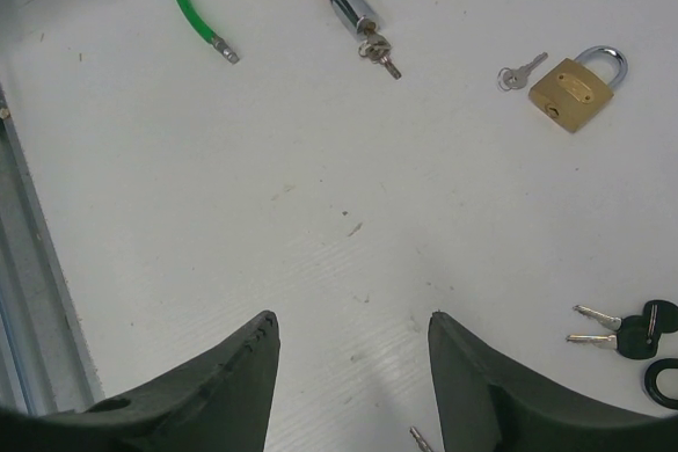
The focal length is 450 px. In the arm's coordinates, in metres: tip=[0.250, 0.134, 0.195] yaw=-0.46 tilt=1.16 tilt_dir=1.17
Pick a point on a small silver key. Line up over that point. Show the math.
Small silver key: pixel (512, 79)
Going straight down, the gripper lands at: (391, 361)
Error right in the image ≈ 0.105 m
Error up in the image ≈ 0.224 m
Image right, in the arm's axes = (cos(yaw), sin(yaw)) = (cos(-0.46), sin(-0.46)) = (0.896, -0.444)
Image up, in the arm's axes = (-sin(yaw), cos(yaw)) = (0.444, 0.896)
Move = error right × image right + error up × image up = 0.105 × (0.896, -0.444) + 0.224 × (0.444, 0.896) = (0.194, 0.154) m
Target = tip + move = (0.250, 0.134) + (0.194, 0.154) = (0.444, 0.288) m
Distance to move = √(0.194² + 0.154²) = 0.248 m
Lined up before the move (within 0.02 m)? 0.248 ≥ 0.02, so no
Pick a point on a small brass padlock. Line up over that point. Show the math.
Small brass padlock: pixel (571, 94)
Going straight down, the gripper lands at: (391, 361)
Error right in the image ≈ 0.142 m
Error up in the image ≈ 0.194 m
Image right, in the arm's axes = (cos(yaw), sin(yaw)) = (cos(-0.46), sin(-0.46)) = (0.896, -0.444)
Image up, in the arm's axes = (-sin(yaw), cos(yaw)) = (0.444, 0.896)
Move = error right × image right + error up × image up = 0.142 × (0.896, -0.444) + 0.194 × (0.444, 0.896) = (0.213, 0.111) m
Target = tip + move = (0.250, 0.134) + (0.213, 0.111) = (0.463, 0.245) m
Distance to move = √(0.213² + 0.111²) = 0.240 m
Lined up before the move (within 0.02 m)? 0.240 ≥ 0.02, so no
